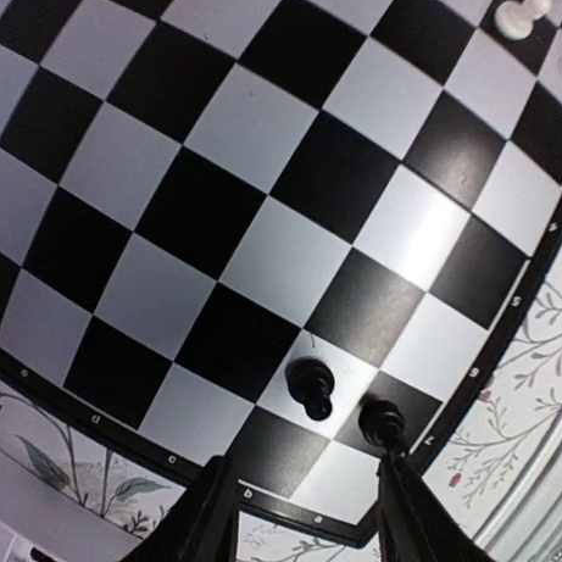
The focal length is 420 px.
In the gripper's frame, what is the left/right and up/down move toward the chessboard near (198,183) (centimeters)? left by 3.5 centimeters and up by 5.6 centimeters
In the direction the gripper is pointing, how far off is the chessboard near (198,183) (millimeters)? around 61 millimeters
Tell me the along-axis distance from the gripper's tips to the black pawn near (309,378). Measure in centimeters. around 4.2 centimeters
